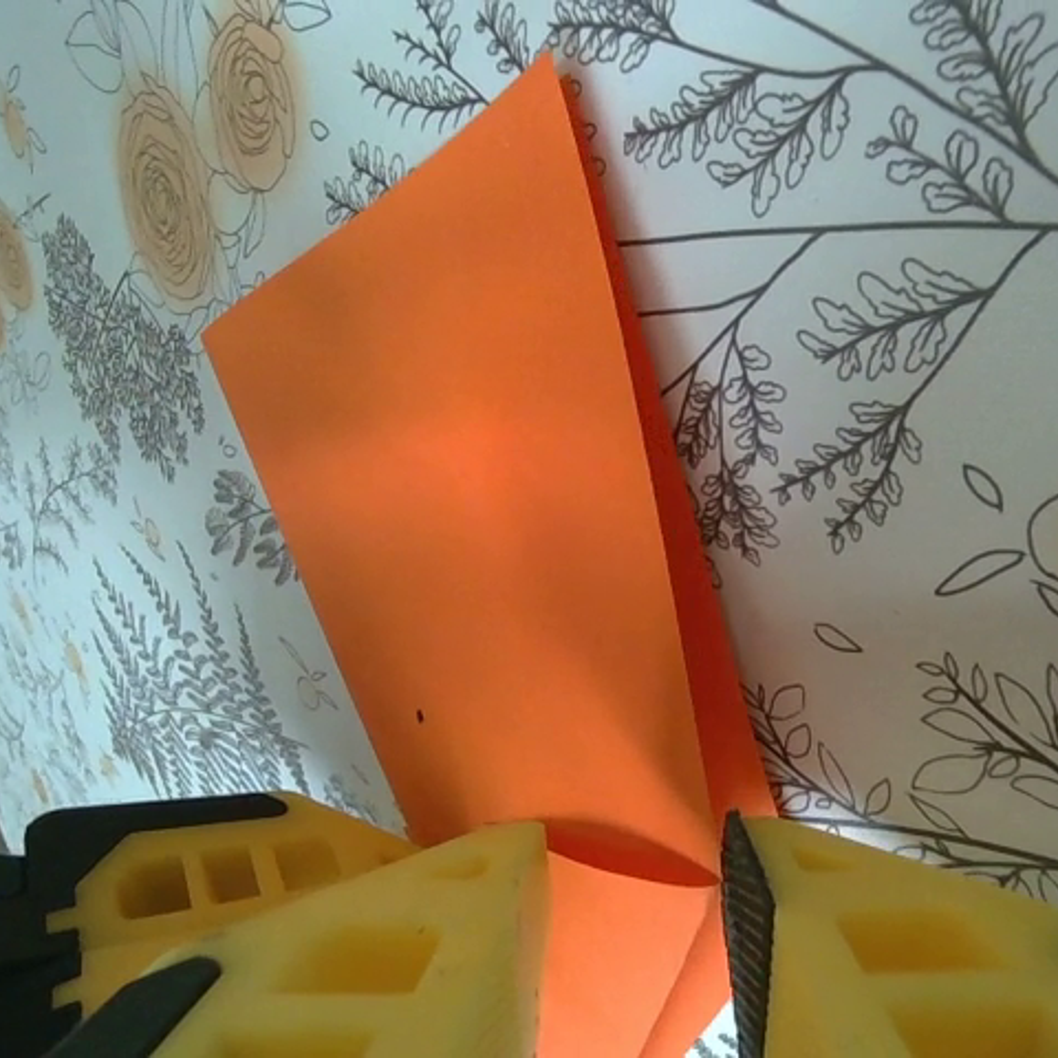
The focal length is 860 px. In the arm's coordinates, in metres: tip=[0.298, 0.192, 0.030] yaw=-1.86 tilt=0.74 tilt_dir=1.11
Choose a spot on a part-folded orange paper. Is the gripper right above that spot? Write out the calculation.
Part-folded orange paper: pixel (439, 384)
Going straight down, the gripper lands at: (719, 795)
Error right in the picture: about -0.049 m
Error up in the picture: about 0.045 m
Picture right, in the arm's axes = (cos(yaw), sin(yaw)) = (cos(-1.86), sin(-1.86)) = (-0.285, -0.958)
Picture up, in the arm's axes = (-sin(yaw), cos(yaw)) = (0.958, -0.285)
Move = error right * picture right + error up * picture up = -0.049 * (-0.285, -0.958) + 0.045 * (0.958, -0.285) = (0.057, 0.034) m
New position = tip + move = (0.298, 0.192) + (0.057, 0.034) = (0.355, 0.226) m
Length of the move = sqrt(0.057^2 + 0.034^2) = 0.066 m
Lined up (within 0.02 m)? 0.066 >= 0.02, so no
